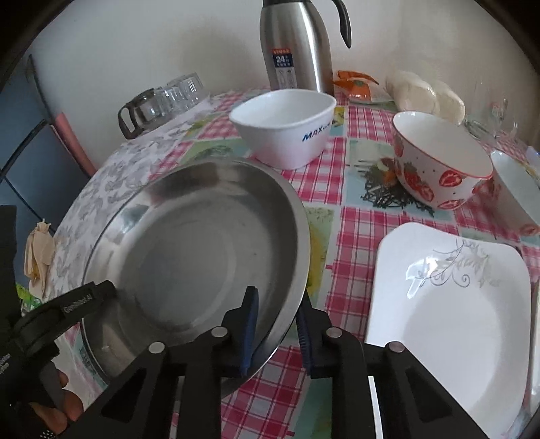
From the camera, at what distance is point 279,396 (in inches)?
4.14

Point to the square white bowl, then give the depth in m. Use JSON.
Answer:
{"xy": [284, 126], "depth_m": 0.163}

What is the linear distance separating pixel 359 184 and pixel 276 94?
16.1cm

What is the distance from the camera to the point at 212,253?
0.558ft

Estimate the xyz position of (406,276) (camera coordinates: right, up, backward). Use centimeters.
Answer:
(8.8, -2.6, -11.5)

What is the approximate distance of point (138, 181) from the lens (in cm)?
28.7

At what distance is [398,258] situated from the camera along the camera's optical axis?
0.12 m

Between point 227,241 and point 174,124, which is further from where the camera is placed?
point 174,124

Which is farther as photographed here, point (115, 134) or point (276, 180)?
point (115, 134)

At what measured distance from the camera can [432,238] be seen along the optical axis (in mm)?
118

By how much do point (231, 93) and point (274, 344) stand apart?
0.59 metres

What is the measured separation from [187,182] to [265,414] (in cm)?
21.4

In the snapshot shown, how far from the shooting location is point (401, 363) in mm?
54

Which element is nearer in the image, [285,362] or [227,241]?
[285,362]

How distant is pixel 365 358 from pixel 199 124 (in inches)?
17.48

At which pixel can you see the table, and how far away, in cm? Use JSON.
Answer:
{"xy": [341, 216], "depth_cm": 17.4}

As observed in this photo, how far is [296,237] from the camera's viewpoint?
0.420 ft

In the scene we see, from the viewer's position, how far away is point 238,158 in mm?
177

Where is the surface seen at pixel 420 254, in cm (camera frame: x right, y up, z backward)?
(10.2, -1.1, -11.7)
